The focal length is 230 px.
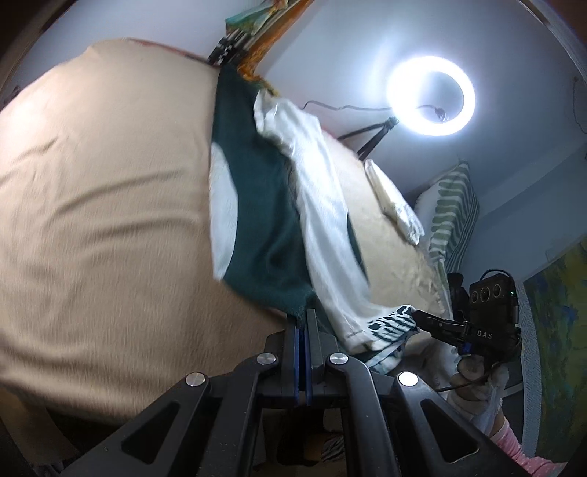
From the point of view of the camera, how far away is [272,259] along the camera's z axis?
0.191 meters

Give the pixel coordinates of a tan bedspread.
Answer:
[103, 205]

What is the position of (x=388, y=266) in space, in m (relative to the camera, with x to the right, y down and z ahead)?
(0.175, 0.027, 0.394)

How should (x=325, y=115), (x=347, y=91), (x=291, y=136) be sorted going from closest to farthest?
(x=291, y=136)
(x=347, y=91)
(x=325, y=115)

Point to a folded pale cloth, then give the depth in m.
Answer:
(396, 205), 0.551 m

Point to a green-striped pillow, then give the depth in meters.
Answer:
(451, 217), 0.796 meters

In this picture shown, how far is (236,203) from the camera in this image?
0.203m

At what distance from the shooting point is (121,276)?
11.3cm

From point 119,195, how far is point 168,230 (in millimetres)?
53

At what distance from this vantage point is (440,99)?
1.497 ft

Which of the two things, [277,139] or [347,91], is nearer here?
[277,139]

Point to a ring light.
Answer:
(431,96)

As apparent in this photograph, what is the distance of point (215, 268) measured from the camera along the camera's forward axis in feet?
0.549

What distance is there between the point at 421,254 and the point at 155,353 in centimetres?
73.7

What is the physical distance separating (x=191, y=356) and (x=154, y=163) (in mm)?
166

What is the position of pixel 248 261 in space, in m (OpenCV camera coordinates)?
(-0.039, 0.007, 0.181)

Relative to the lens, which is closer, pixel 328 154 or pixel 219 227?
pixel 219 227

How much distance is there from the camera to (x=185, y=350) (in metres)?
0.124

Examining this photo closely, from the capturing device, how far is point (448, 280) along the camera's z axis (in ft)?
2.729

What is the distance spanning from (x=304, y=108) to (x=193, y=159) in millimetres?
490

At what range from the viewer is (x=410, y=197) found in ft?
3.176
